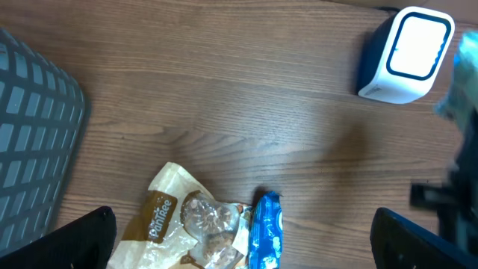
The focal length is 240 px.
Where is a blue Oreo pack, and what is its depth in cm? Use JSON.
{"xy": [266, 230], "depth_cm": 35.0}
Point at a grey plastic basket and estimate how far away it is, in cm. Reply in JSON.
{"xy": [45, 109], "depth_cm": 27.6}
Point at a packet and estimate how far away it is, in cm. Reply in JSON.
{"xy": [187, 234], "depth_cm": 34.8}
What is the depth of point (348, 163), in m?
0.41
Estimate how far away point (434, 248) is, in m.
0.06
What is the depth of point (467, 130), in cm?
22.0
